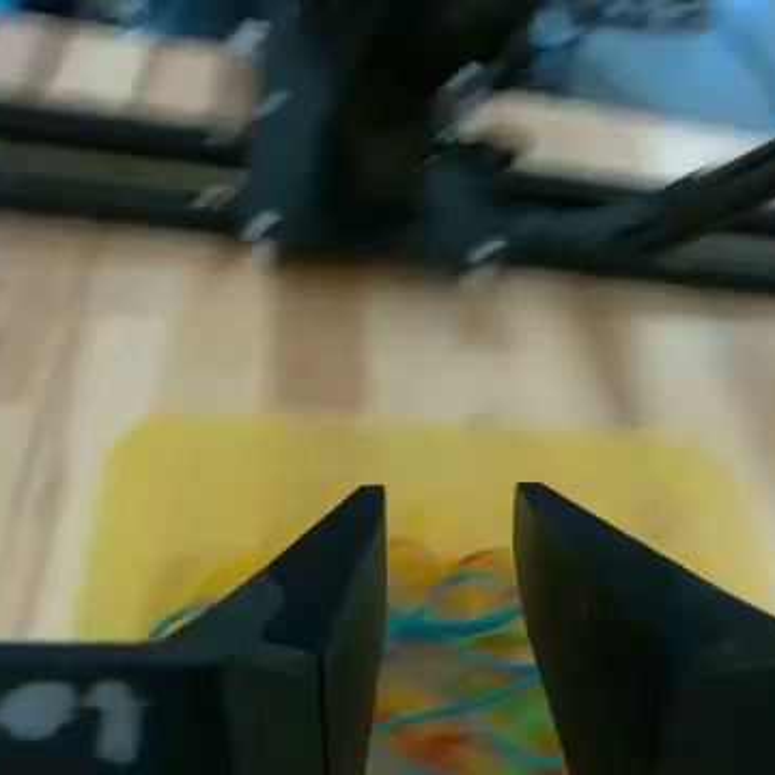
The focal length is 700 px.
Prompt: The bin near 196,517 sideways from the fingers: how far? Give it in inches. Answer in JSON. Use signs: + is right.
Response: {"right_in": -3.1}

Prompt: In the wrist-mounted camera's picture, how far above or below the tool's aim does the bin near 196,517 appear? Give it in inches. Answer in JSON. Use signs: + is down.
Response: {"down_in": 2.7}

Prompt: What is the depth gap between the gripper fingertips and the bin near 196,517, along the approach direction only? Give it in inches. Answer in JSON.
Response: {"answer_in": 4.6}

